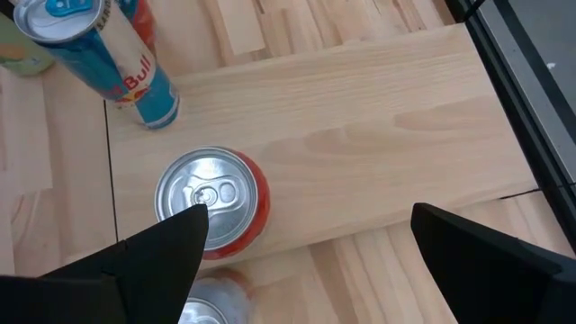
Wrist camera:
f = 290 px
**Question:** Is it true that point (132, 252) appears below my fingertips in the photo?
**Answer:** yes

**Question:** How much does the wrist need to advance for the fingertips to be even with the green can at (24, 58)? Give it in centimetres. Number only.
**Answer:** 24.9

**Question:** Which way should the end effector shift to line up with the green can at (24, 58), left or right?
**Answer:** left

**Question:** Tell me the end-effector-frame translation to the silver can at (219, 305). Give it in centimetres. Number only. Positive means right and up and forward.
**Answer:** -5.3, -9.5, 4.6

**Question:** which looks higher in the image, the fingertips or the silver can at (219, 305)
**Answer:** the fingertips

